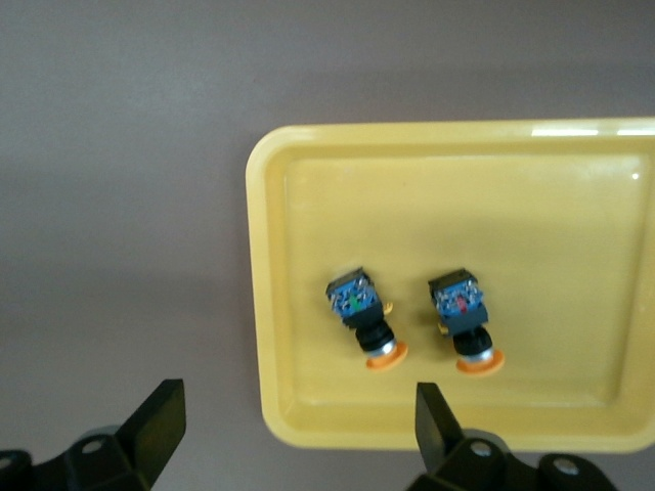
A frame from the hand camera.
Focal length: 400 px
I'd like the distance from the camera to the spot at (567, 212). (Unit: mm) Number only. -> 310
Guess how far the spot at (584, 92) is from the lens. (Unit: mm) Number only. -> 291
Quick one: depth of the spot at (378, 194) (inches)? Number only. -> 12.5
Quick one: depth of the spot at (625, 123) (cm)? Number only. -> 26.9
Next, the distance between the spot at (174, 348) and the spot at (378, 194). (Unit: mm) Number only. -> 226
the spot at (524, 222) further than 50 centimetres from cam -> No.
